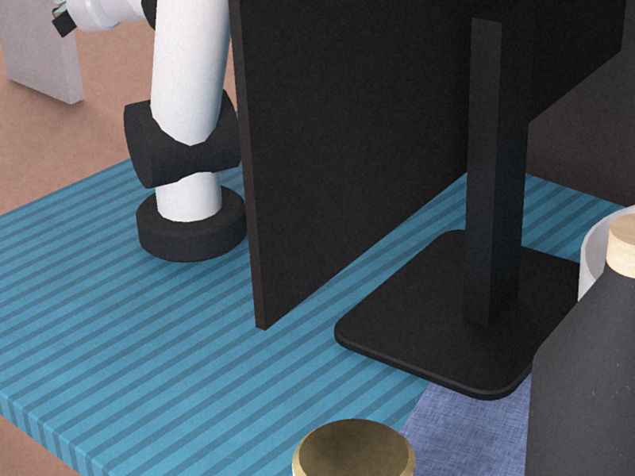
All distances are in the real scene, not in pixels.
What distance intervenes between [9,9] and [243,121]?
10.740 ft

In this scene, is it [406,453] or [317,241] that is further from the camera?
[317,241]

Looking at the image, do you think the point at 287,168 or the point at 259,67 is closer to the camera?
the point at 259,67

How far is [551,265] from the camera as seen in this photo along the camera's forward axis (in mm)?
1020

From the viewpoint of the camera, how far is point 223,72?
0.970m

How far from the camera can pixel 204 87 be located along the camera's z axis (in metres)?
0.962

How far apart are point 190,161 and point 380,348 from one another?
261 millimetres

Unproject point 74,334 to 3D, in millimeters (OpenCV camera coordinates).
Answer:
(-215, 85, 975)

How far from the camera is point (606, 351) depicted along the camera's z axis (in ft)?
1.596

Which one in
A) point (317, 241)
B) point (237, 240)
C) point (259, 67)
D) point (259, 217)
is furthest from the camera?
point (237, 240)

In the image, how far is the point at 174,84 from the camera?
0.957 m

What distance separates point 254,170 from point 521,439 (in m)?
0.326

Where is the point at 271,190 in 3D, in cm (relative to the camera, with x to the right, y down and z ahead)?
(-2.8, -2.9, 66.9)

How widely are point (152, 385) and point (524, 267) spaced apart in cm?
35.8

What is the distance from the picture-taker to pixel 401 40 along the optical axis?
0.746 meters

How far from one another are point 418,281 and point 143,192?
35.5cm

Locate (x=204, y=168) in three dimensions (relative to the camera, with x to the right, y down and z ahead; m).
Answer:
(-0.107, -0.066, 1.045)

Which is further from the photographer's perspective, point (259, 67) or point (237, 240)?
point (237, 240)

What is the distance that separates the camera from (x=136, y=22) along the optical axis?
4.343 m

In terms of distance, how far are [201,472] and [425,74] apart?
33.4 centimetres

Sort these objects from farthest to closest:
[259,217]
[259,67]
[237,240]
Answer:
[237,240] > [259,217] > [259,67]

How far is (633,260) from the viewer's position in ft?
1.553

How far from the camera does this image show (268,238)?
0.681 m
